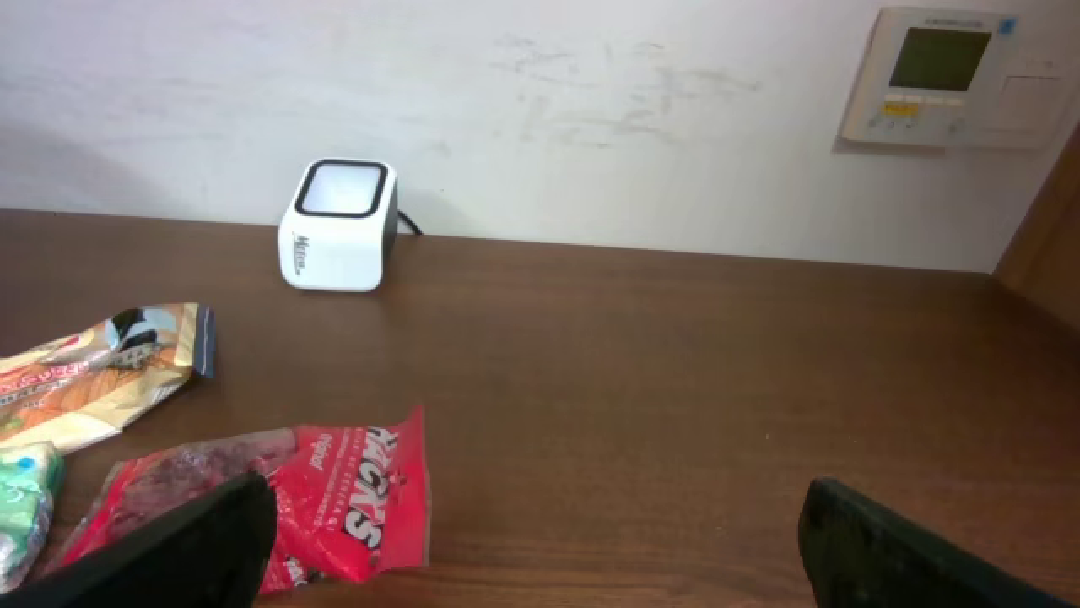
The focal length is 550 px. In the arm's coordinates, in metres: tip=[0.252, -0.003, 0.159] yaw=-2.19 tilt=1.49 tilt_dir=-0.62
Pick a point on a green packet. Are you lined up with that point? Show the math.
Green packet: pixel (31, 463)
Where the gripper would land if lowered vertically: below the picture
Gap right in the picture: about -0.243 m
Gap up in the picture: about 0.129 m
Picture right, in the arm's axes = (cos(yaw), sin(yaw)) = (cos(-2.19), sin(-2.19)) = (-0.580, -0.814)
Picture up, in the arm's axes = (-sin(yaw), cos(yaw)) = (0.814, -0.580)
Move = gap right * picture right + gap up * picture up = -0.243 * (-0.580, -0.814) + 0.129 * (0.814, -0.580) = (0.246, 0.123) m
Goal = tip + move = (0.252, -0.003) + (0.246, 0.123) = (0.498, 0.120) m
Distance to move = sqrt(0.246^2 + 0.123^2) = 0.275 m
Lined up (within 0.02 m)? 0.275 >= 0.02, so no
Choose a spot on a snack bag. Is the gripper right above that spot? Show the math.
Snack bag: pixel (85, 382)
Where the gripper would land if lowered vertically: below the picture
Gap right in the picture: about -0.264 m
Gap up in the picture: about 0.193 m
Picture right, in the arm's axes = (cos(yaw), sin(yaw)) = (cos(-2.19), sin(-2.19)) = (-0.580, -0.814)
Picture up, in the arm's axes = (-sin(yaw), cos(yaw)) = (0.814, -0.580)
Move = gap right * picture right + gap up * picture up = -0.264 * (-0.580, -0.814) + 0.193 * (0.814, -0.580) = (0.310, 0.103) m
Goal = tip + move = (0.252, -0.003) + (0.310, 0.103) = (0.562, 0.100) m
Distance to move = sqrt(0.310^2 + 0.103^2) = 0.327 m
Lined up (within 0.02 m)? 0.327 >= 0.02, so no
